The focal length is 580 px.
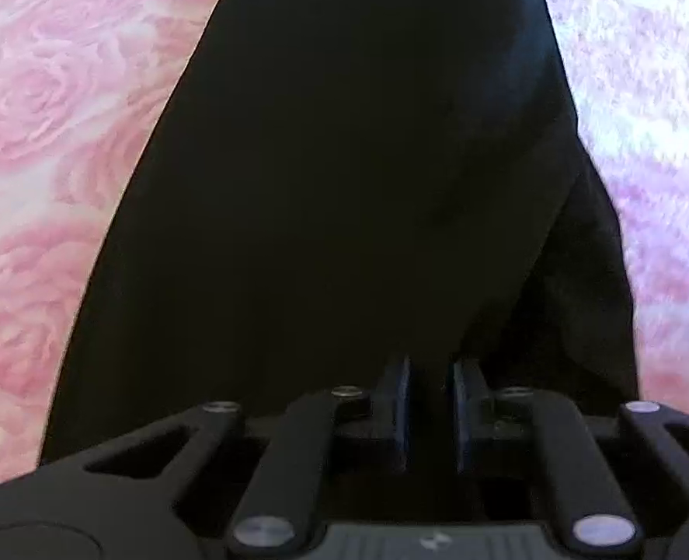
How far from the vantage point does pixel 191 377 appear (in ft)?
0.60

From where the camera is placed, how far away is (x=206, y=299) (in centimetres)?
19.2

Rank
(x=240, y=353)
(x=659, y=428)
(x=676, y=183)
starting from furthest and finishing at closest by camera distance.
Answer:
1. (x=676, y=183)
2. (x=240, y=353)
3. (x=659, y=428)

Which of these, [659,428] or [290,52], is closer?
[659,428]

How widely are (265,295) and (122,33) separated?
0.23 m

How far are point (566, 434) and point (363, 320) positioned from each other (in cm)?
10.6

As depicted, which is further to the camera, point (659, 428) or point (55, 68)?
point (55, 68)

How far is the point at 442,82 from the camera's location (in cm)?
22.4

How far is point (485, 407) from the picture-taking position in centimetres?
10.1

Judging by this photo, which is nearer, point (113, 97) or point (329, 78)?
point (329, 78)

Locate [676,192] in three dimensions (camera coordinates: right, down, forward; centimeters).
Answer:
(15.0, -3.8, 22.8)

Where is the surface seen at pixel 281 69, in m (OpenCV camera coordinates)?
(-0.029, -0.090, 0.238)

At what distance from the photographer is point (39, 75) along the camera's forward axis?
30.6 cm

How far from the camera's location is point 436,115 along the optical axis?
217 millimetres

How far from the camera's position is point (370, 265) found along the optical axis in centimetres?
19.1

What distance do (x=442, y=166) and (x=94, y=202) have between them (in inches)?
6.39

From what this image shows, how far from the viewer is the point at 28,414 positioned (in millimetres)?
205

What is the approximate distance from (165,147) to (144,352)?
0.09 metres

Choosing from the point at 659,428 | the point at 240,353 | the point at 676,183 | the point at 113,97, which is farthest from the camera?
the point at 113,97

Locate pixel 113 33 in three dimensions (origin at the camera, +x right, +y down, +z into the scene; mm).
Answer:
(-150, -147, 317)

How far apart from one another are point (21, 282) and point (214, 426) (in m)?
0.20

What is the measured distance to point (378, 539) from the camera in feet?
0.20

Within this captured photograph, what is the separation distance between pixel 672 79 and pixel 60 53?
0.37 m
